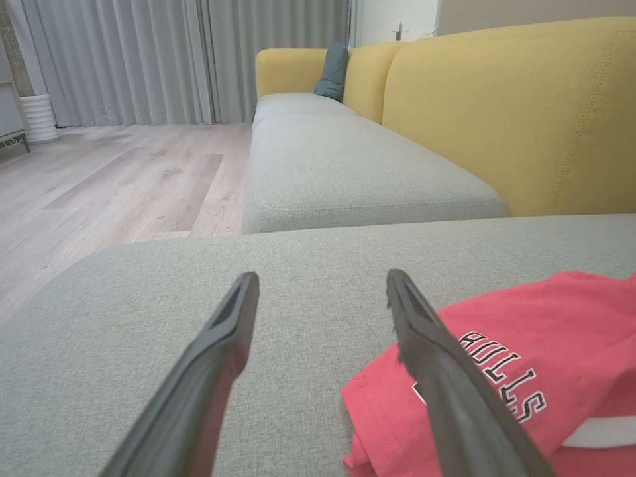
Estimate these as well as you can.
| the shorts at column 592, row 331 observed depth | 21.9 cm |
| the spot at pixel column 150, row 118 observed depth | 345.0 cm |
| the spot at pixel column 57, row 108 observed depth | 328.7 cm |
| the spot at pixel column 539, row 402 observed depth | 16.6 cm |
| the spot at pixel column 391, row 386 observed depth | 19.7 cm |
